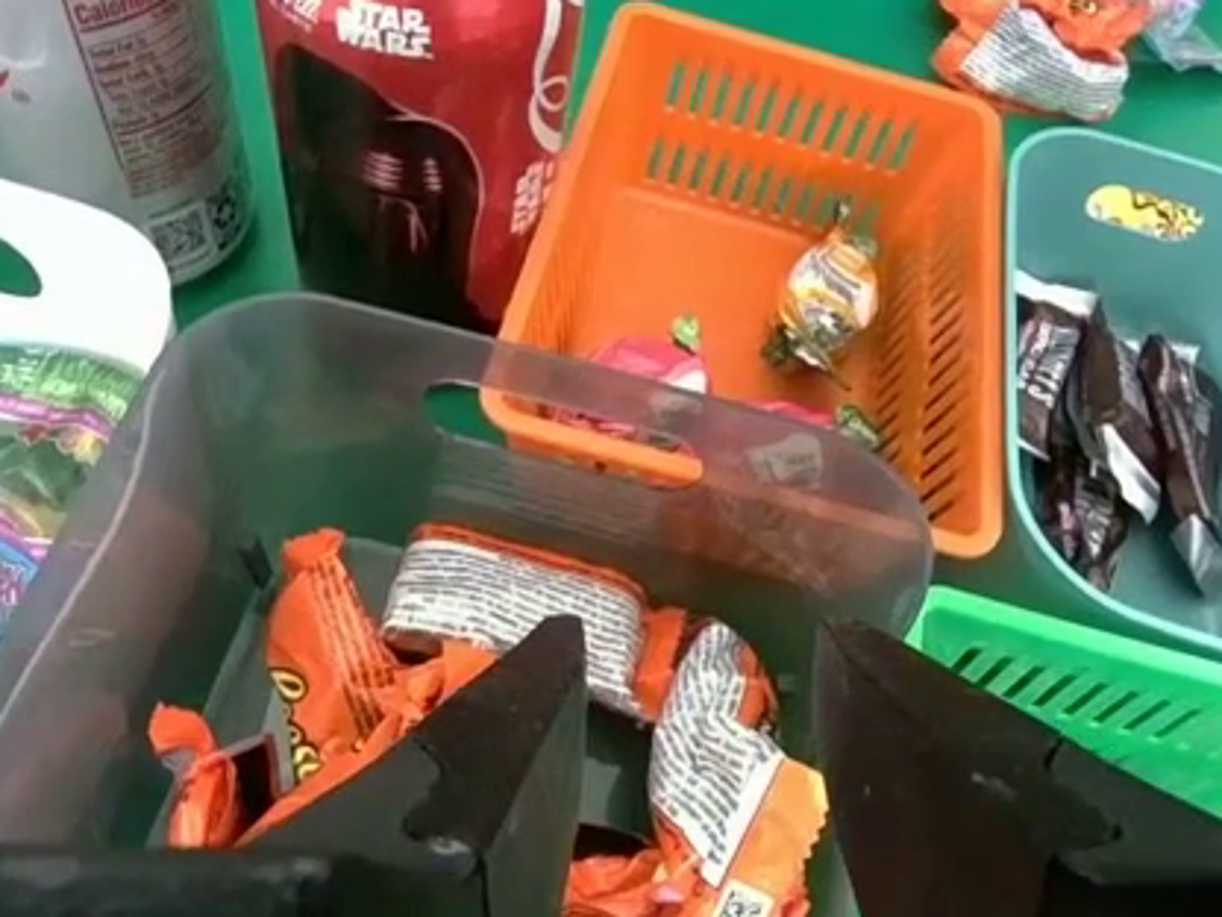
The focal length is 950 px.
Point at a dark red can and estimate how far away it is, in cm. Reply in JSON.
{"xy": [418, 48], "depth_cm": 17.0}
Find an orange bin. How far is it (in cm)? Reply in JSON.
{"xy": [744, 133], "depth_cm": 29.1}
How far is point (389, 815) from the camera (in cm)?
6.2
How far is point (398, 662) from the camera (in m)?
0.194
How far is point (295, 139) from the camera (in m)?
0.199
